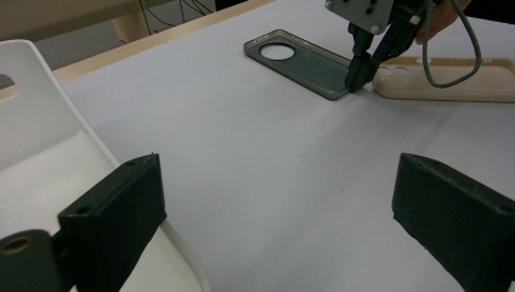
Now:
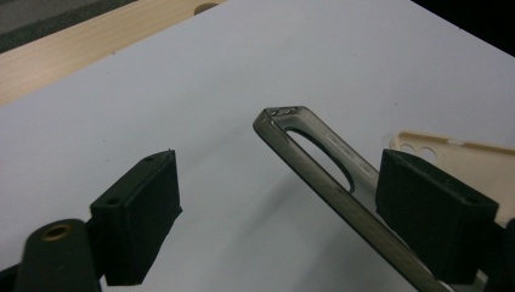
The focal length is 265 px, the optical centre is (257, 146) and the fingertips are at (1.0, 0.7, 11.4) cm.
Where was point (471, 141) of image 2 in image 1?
[437, 57]
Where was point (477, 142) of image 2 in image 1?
[442, 57]
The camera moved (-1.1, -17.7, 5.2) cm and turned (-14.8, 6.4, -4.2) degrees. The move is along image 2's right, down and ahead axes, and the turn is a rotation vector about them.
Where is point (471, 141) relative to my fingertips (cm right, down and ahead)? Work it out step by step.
In image 1: (437, 57)
Lens distortion: small
Corrected for the turn = (437, 57) rotated by (14.8, -6.4, 4.2) degrees = (423, -4)
Parallax in y = -4 − 141 = -145 px
Pixels from centre = -4 − 146 = -150 px
Depth = (focal length × move down − pixels from centre × move ahead) ÷ parallax = (265 × (-17.7) − (-150) × 5.2) ÷ (-145) = (-4690.5 − (-780)) ÷ (-145) = -3910.5 ÷ (-145) = 27.0 cm
Right of the camera ≈ 22.2 cm
Down from the camera ≈ -0.5 cm
From the fingertips = (right, down, depth) − fingertips = (22.2, -0.5, 27.0) − (1.0, 0.7, 11.4) = (21.2, -1.2, 15.6) cm
Is that point where the fingertips would close? no
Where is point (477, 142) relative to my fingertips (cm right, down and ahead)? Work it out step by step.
In image 1: (442, 57)
Lens distortion: small
Corrected for the turn = (442, 57) rotated by (14.8, -6.4, 4.2) degrees = (428, -4)
Parallax in y = -4 − 142 = -146 px
Pixels from centre = -4 − 146 = -150 px
Depth = (focal length × move down − pixels from centre × move ahead) ÷ parallax = (265 × (-17.7) − (-150) × 5.2) ÷ (-146) = (-4690.5 − (-780)) ÷ (-146) = -3910.5 ÷ (-146) = 26.8 cm
Right of the camera ≈ 22.6 cm
Down from the camera ≈ -0.3 cm
From the fingertips = (right, down, depth) − fingertips = (22.6, -0.3, 26.8) − (1.0, 0.7, 11.4) = (21.6, -1.0, 15.4) cm
Is that point where the fingertips would close? no
